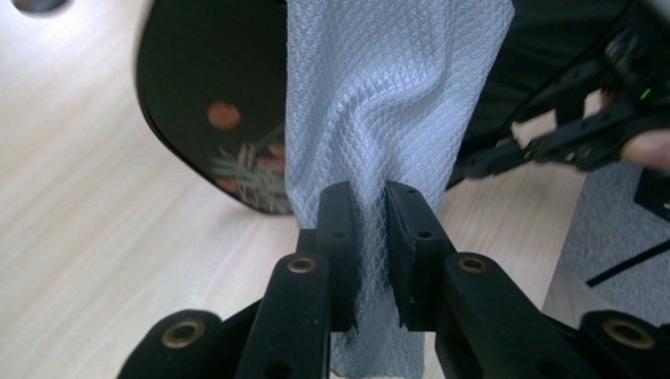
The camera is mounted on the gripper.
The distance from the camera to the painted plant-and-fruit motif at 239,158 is 199 mm.
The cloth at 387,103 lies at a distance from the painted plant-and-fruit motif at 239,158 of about 126 mm.
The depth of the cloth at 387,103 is 95 mm.
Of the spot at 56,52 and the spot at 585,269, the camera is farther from the spot at 585,269.
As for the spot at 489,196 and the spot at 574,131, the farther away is the spot at 489,196.
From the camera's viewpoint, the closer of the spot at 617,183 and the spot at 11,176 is the spot at 11,176.
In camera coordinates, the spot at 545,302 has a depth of 281 mm.
